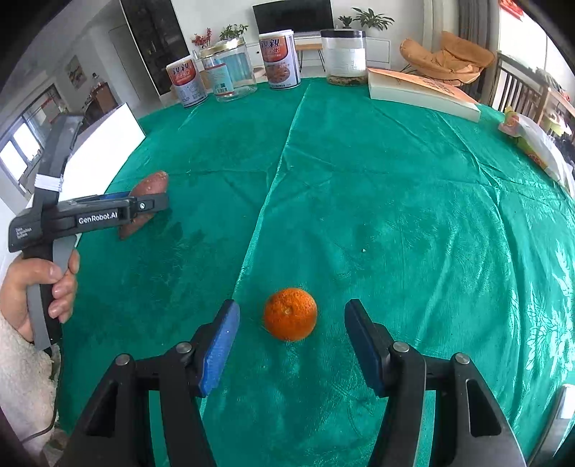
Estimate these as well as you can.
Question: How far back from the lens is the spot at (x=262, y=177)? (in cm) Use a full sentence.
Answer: The spot at (x=262, y=177) appears at a camera distance of 21.0cm.

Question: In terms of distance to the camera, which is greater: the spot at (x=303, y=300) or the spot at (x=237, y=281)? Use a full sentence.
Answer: Between the spot at (x=303, y=300) and the spot at (x=237, y=281), the one lying at greater depth is the spot at (x=237, y=281).

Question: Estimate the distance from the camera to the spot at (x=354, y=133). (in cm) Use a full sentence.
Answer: The z-distance from the camera to the spot at (x=354, y=133) is 23.0cm.

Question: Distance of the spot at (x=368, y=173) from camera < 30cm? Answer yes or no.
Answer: yes

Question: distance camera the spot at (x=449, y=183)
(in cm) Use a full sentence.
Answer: Measured from the camera, the spot at (x=449, y=183) is 17.4cm away.

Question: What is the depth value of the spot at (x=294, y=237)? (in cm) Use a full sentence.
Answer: The spot at (x=294, y=237) appears at a camera distance of 16.9cm.

